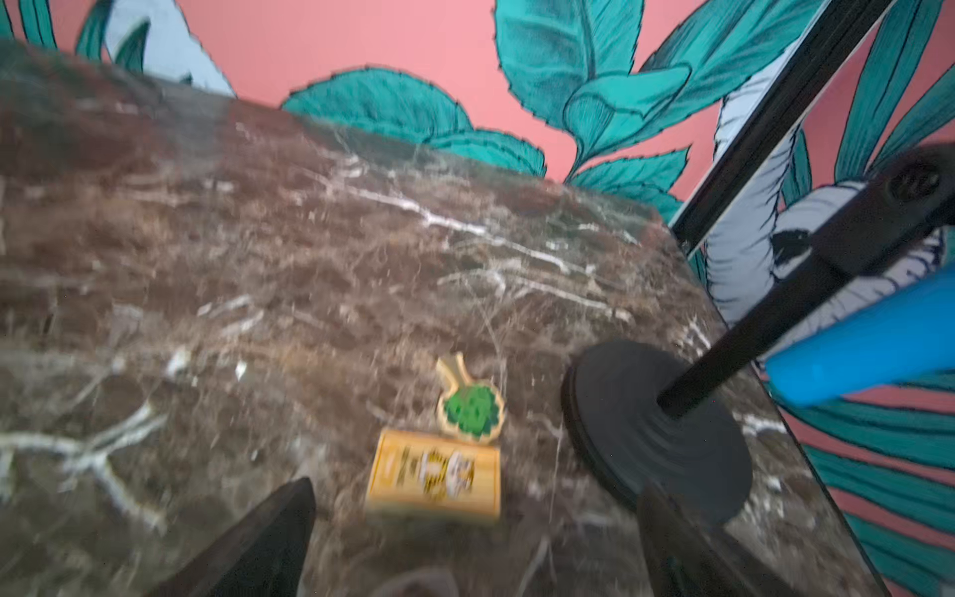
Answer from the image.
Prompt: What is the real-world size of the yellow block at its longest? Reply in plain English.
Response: 2.4 inches end to end.

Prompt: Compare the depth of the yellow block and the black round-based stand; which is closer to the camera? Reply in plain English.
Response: Closer: the yellow block

